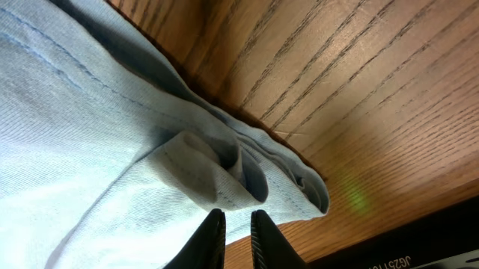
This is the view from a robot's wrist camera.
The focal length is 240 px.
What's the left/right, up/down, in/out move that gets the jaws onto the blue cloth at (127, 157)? 0.054 m to the left, 0.012 m up and 0.030 m forward
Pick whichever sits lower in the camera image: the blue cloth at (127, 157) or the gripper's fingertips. the gripper's fingertips
